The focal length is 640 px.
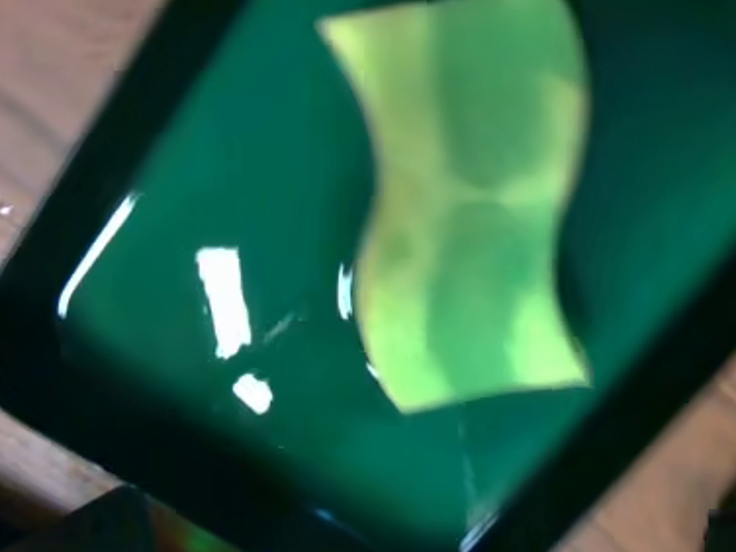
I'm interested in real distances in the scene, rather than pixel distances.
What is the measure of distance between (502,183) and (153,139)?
0.374 ft

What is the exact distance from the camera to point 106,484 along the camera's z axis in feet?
0.828

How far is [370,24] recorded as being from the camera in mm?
184

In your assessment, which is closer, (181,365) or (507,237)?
(507,237)

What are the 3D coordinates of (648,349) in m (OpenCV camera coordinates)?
(0.102, 0.027, 0.221)

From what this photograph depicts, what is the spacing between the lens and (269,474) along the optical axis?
0.242 meters

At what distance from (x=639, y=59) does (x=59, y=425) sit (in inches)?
8.80

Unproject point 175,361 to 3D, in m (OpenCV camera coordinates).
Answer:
(-0.068, 0.031, 0.233)

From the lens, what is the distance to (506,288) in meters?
0.194

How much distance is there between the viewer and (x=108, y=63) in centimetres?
21.3

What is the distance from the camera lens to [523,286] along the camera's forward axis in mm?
194

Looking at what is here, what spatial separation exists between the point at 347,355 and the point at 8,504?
148mm

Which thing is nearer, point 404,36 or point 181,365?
point 404,36

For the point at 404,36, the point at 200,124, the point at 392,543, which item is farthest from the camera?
the point at 392,543

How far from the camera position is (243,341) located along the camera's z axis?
0.230 metres

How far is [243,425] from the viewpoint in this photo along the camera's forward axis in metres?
0.237

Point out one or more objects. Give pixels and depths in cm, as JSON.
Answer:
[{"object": "sponge", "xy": [466, 188], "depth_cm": 18.9}, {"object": "green tray", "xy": [721, 181], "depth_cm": 20.6}]

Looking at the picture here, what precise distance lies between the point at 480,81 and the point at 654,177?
2.87 inches
